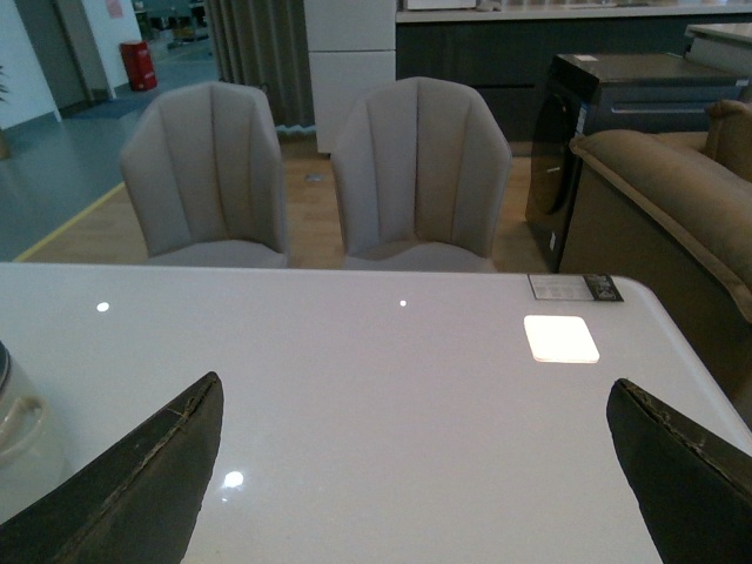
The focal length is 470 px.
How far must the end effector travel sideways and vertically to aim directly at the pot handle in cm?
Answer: Left: 31.1 cm and down: 22.0 cm.
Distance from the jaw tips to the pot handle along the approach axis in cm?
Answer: 22.0 cm.
